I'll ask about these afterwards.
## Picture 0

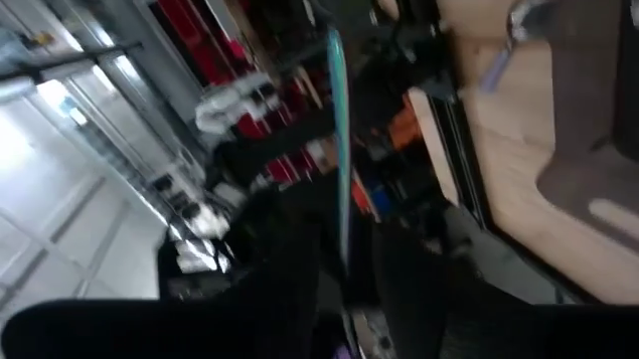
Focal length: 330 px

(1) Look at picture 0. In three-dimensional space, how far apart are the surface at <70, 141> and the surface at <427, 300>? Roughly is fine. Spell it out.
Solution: Four hundred fifty-one centimetres.
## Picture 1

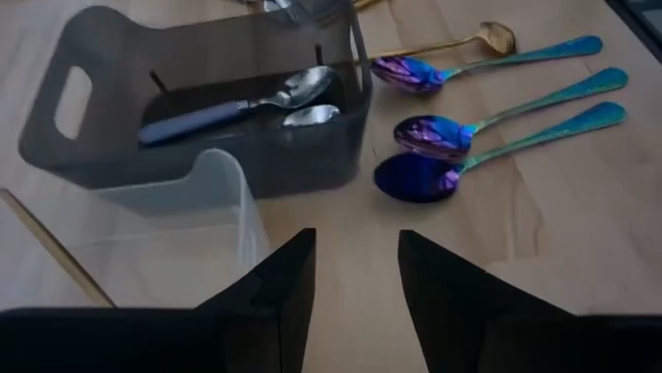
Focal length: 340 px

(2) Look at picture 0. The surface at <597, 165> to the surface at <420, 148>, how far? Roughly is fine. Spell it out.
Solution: Two hundred sixty-seven centimetres.
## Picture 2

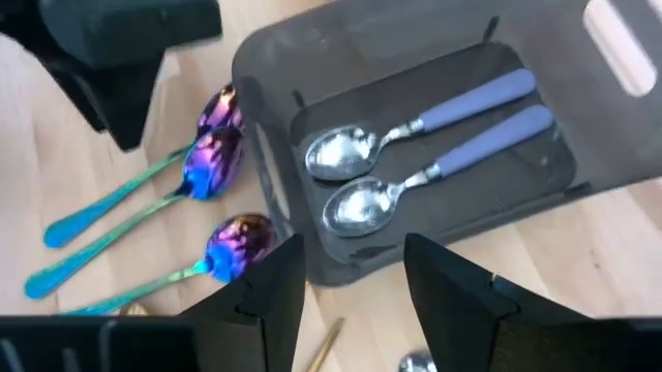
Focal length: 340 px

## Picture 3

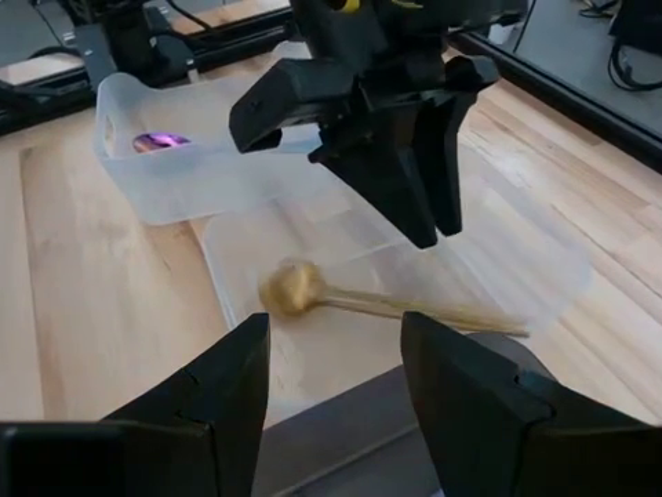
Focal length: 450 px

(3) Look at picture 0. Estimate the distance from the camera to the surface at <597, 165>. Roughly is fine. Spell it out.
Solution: Thirty-one centimetres.
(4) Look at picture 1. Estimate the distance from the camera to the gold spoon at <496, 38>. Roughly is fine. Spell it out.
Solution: Twenty-nine centimetres.
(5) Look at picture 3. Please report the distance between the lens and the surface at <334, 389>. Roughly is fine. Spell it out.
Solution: Twenty-nine centimetres.
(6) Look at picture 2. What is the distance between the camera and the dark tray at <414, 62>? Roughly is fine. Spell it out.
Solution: Twenty-five centimetres.
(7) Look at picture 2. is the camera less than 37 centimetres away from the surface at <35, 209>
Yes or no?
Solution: Yes.
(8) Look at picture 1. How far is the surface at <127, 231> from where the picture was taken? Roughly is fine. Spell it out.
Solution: Twenty-four centimetres.
